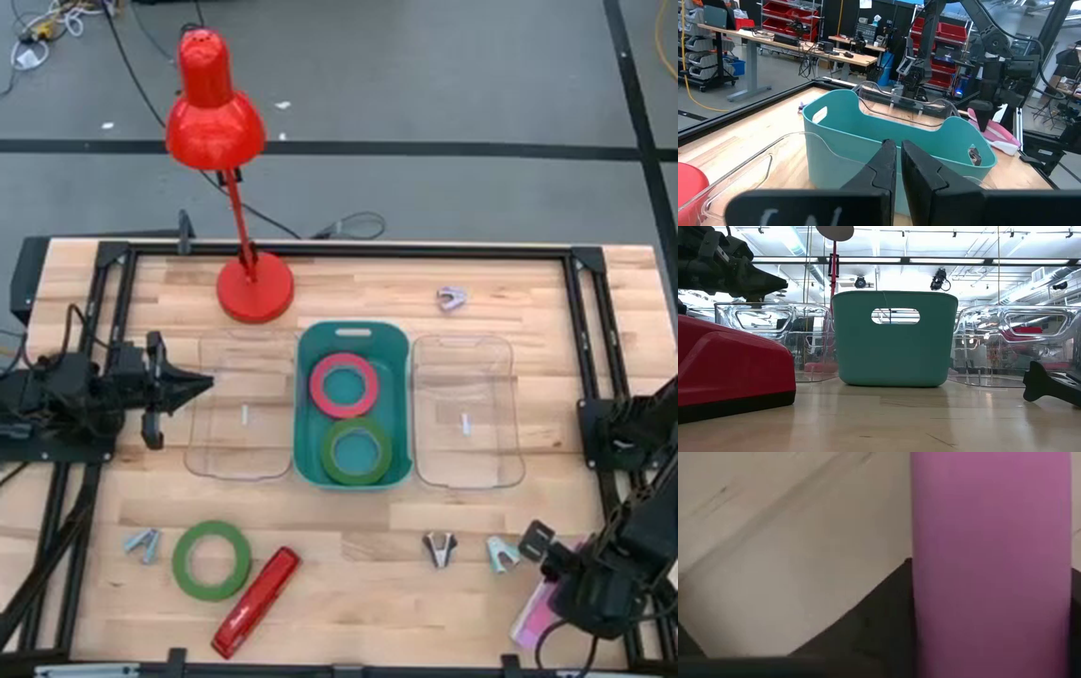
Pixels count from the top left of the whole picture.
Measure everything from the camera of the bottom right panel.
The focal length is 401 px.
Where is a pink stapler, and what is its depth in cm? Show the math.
Position in the image: (984, 492)
Edges: (912, 503), (1070, 503)
Size in the image = 1070 - 912 = 158 px
Actual size ~ 3.2 cm
Depth = focal length * actual size / size in the image = 401 * 3.2 / 158 = 8.1 cm
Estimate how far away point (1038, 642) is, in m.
0.077
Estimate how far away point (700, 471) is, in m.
0.152
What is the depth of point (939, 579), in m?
0.078
